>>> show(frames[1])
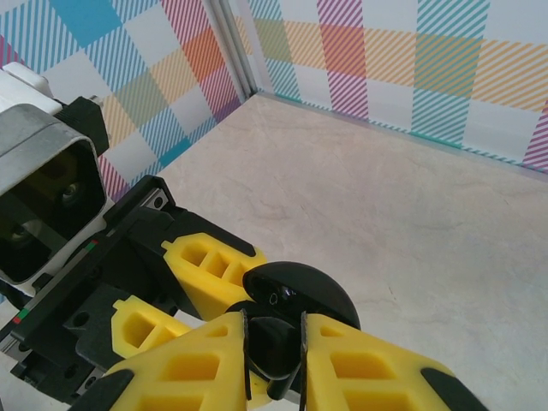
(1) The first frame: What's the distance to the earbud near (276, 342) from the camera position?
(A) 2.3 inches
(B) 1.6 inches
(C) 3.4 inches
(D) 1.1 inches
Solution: C
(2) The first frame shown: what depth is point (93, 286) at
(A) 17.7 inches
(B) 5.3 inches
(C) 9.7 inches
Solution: B
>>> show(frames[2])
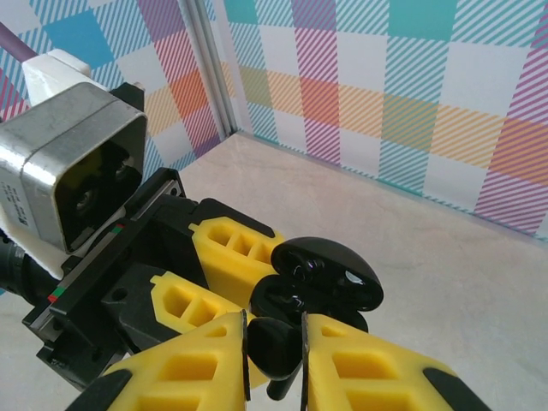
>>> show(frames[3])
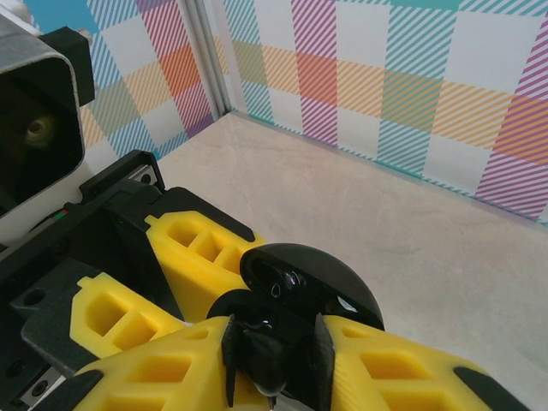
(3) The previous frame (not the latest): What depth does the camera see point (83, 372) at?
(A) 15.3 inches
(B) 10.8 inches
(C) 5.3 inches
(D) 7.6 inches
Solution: C
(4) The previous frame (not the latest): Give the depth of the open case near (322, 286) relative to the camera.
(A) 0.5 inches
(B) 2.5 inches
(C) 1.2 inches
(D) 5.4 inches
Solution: D
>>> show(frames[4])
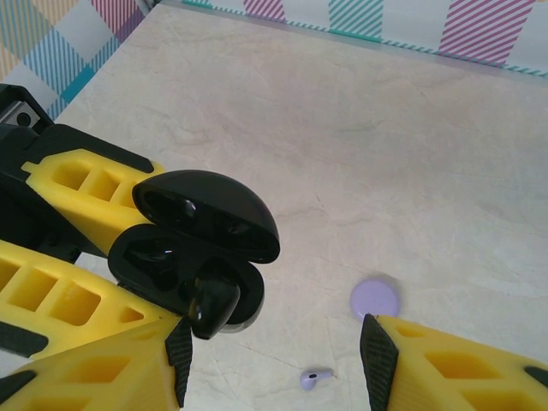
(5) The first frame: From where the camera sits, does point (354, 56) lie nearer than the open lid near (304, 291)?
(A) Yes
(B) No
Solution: B
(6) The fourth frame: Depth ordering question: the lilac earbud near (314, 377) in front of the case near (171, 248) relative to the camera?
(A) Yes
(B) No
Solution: B
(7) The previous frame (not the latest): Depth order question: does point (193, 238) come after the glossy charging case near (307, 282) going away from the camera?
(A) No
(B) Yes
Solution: B
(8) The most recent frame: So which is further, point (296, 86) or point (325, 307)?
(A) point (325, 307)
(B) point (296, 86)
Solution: B
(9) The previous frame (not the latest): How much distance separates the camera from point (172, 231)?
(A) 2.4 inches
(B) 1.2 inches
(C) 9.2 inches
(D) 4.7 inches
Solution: D
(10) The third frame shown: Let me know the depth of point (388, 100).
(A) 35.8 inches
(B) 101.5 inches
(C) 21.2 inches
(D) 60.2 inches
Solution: C
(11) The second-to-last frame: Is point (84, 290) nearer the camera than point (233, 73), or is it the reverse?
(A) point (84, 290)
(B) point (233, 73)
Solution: A
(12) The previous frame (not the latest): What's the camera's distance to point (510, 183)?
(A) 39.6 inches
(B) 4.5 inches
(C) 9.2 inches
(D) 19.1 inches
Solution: D
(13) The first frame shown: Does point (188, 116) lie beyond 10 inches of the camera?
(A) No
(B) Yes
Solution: B
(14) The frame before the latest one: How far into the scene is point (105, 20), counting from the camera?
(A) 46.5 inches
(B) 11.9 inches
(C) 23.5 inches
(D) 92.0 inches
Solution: C
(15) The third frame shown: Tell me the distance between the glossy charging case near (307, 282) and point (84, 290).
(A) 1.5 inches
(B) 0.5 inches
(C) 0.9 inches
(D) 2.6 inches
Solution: D
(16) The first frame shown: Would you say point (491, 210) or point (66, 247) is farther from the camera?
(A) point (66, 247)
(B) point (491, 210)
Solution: B
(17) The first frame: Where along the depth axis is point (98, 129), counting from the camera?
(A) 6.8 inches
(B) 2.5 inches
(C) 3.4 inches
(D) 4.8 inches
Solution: D
